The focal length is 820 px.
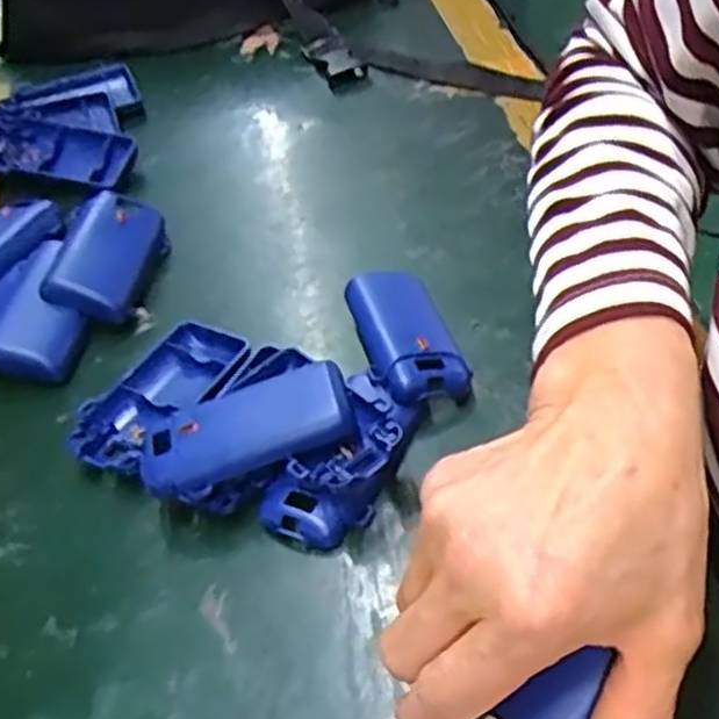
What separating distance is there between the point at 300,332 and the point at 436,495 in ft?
0.81

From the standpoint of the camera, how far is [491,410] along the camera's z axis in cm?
40.2

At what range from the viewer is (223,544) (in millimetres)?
377

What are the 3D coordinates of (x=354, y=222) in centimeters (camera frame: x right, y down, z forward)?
(0.0, -8.2, 53.0)

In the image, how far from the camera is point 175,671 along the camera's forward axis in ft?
1.09

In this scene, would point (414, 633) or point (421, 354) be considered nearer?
point (414, 633)

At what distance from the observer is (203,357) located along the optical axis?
45.3 cm

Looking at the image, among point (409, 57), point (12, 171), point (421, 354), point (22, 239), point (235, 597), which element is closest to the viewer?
point (235, 597)

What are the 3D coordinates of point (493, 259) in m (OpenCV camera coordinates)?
(0.078, -0.056, 0.480)

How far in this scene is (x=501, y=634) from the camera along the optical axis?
202 mm

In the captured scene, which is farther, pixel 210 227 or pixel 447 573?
pixel 210 227

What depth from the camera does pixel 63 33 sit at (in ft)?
2.42

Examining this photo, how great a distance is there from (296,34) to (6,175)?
0.26 meters

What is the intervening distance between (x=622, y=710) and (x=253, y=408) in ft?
0.72

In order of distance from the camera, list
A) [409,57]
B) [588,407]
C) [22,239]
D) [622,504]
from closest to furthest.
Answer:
[622,504], [588,407], [22,239], [409,57]

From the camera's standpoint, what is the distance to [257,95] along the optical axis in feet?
2.22

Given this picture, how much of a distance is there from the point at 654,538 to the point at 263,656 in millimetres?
183

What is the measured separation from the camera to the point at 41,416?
457 mm

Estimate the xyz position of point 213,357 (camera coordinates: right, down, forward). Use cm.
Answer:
(-7.3, 0.1, 45.2)

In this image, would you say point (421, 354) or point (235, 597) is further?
point (421, 354)

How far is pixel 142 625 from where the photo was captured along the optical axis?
349 millimetres

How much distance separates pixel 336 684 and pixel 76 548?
14.2 centimetres

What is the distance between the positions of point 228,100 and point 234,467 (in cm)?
40.0
